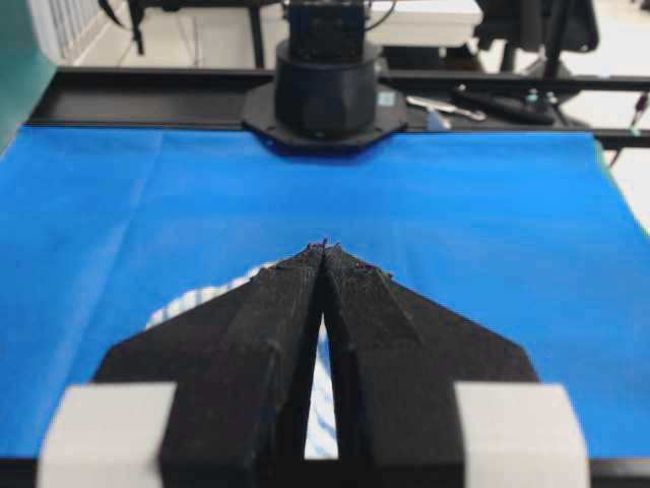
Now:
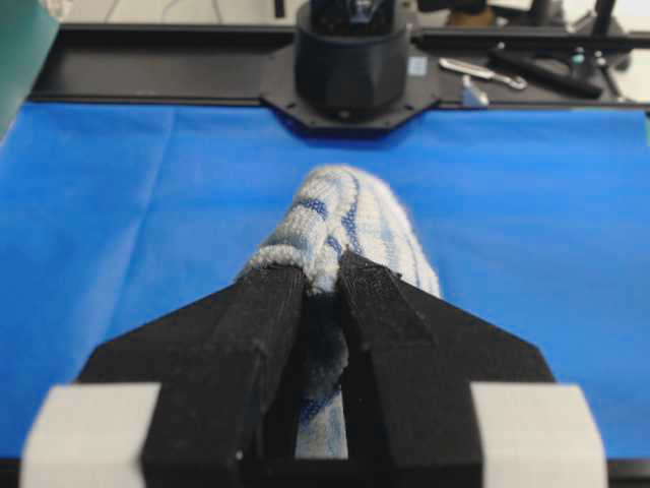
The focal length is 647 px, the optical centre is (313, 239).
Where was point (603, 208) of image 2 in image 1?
[556, 210]
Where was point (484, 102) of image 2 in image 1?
[447, 126]
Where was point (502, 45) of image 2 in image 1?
[463, 86]
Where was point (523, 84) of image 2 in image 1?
[483, 117]
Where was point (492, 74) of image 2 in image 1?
[454, 109]
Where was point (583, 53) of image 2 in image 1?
[536, 93]
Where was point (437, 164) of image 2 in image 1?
[405, 175]
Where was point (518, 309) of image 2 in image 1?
[480, 288]
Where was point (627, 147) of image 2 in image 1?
[576, 163]
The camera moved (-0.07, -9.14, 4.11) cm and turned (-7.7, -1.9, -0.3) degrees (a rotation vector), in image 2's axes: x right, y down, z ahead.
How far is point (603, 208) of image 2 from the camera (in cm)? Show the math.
Match in image 1: (556, 210)
Lens distortion: small
Corrected for the turn = (556, 210) rotated by (7.7, 1.9, 0.3) degrees = (585, 122)
Parallax in y = 122 − 208 = -86 px
Pixels from centre = 122 − 239 = -117 px
Depth = (focal length × move down − pixels from centre × move ahead) / parallax = (647 × (-9.14) − (-117) × 4.11) / (-86) = (-5913.58 − (-480.87)) / (-86) = -5432.71 / (-86) = 63.2 cm
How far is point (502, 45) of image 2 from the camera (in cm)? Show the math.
Match in image 1: (463, 86)
Lens distortion: small
Corrected for the turn = (463, 86) rotated by (7.7, 1.9, 0.3) degrees = (494, -10)
Parallax in y = -10 − 45 = -55 px
Pixels from centre = -10 − 239 = -249 px
Depth = (focal length × move down − pixels from centre × move ahead) / parallax = (647 × (-9.14) − (-249) × 4.11) / (-55) = (-5913.58 − (-1023.39)) / (-55) = -4890.19 / (-55) = 88.9 cm
